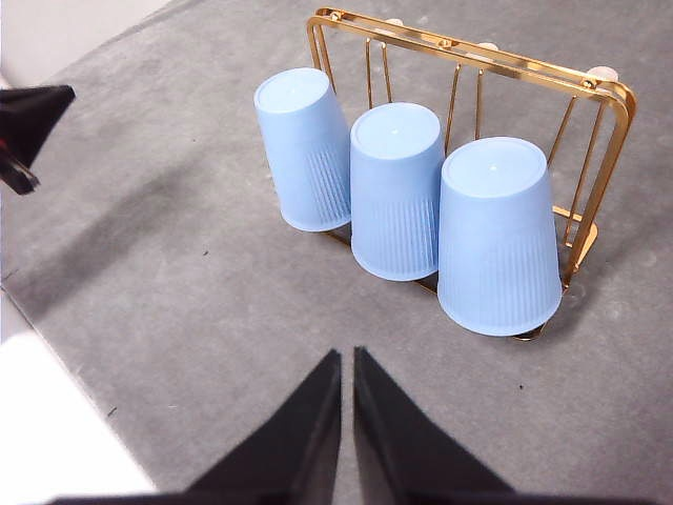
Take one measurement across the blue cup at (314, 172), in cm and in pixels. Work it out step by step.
Real size ≈ 12.2 cm
Opposite edges: (289, 70), (329, 229)
Apparent size = √((329 − 289)² + (229 − 70)²) = 164 px
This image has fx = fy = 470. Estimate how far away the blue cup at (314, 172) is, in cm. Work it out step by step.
Distance = focal length × real size / apparent size = 470 × 12.2 / 164 = 35.0 cm
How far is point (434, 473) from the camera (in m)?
0.070
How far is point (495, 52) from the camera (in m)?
0.278
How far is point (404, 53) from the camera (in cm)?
59.9
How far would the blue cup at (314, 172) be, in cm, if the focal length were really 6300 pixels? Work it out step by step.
Distance = focal length × real size / apparent size = 6300 × 12.2 / 164 = 468.7 cm
